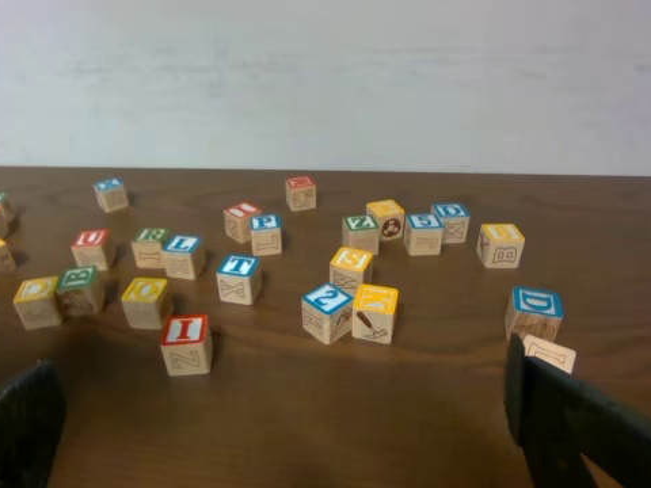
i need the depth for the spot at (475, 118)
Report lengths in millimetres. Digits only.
569

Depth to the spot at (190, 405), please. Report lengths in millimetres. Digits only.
285

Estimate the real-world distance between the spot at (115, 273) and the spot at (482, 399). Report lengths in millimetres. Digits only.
334

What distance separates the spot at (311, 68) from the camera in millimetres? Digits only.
549

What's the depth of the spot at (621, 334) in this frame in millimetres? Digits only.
352

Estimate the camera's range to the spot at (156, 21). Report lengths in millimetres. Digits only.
531

